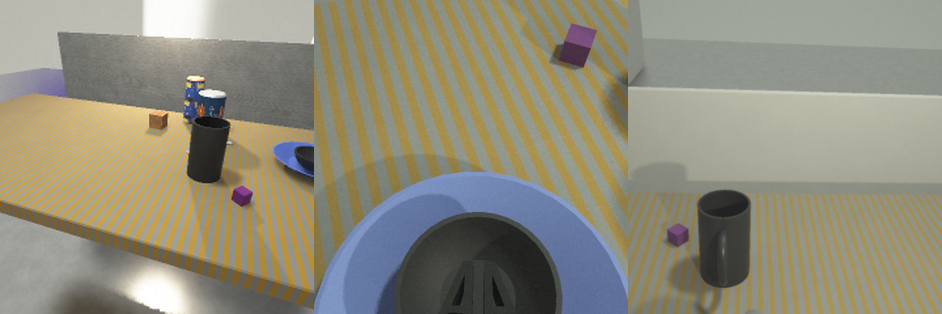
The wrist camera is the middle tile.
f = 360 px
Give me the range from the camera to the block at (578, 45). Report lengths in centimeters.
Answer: Estimated at 29.0 centimeters.
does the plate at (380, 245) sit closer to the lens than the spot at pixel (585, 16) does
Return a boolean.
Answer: true
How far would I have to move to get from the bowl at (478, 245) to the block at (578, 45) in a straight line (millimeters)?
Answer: Around 180 millimeters, point to point.
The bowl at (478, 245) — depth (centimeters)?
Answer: I'd estimate 21.5 centimeters.
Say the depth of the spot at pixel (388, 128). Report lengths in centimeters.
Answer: 27.7 centimeters.
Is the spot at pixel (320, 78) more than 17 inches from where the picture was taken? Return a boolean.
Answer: false
